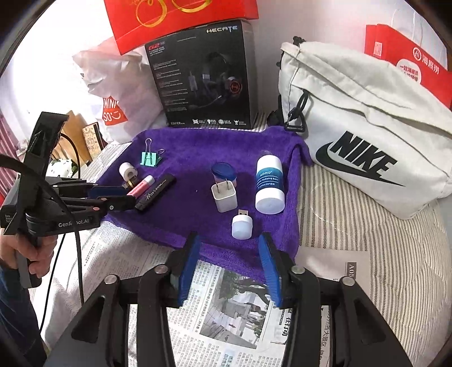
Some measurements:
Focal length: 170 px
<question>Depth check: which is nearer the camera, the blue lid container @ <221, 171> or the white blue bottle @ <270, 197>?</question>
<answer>That's the white blue bottle.</answer>
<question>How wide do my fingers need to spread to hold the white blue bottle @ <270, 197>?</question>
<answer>Probably around 3.3 cm.</answer>
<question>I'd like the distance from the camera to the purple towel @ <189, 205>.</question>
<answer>Roughly 23.9 cm.</answer>
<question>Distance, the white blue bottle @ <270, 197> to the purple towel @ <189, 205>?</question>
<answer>Around 11.4 cm, point to point.</answer>
